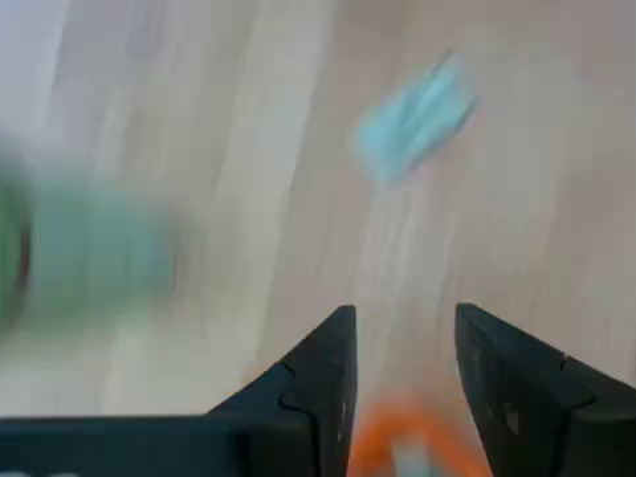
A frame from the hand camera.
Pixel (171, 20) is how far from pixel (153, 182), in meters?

~0.104 m

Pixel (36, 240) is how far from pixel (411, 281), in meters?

~0.211 m

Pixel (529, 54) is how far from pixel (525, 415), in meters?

~0.204 m

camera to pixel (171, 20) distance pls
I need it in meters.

About 0.282 m from the camera.

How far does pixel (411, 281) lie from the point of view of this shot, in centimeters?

Estimated at 22.1 cm.

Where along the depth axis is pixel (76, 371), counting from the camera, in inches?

Looks like 11.2 in.

